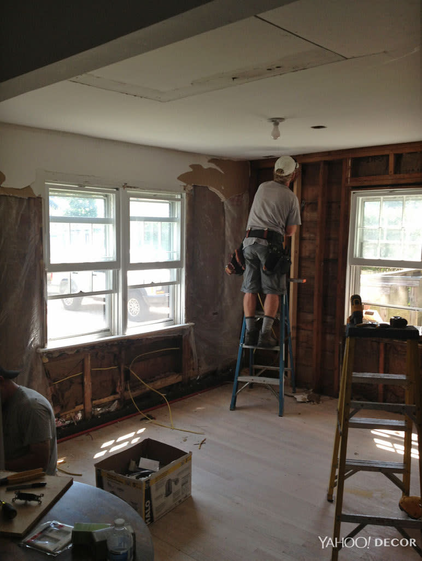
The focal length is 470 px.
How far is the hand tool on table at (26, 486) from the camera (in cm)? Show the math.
Opposite edges: (6, 488), (46, 484)
True size ≈ 16.2 cm
Size in the image = √((46 − 6)² + (488 − 484)²) = 40 px
Depth = focal length × true size / size in the image = 470 × 16.2 / 40 = 190.3 cm
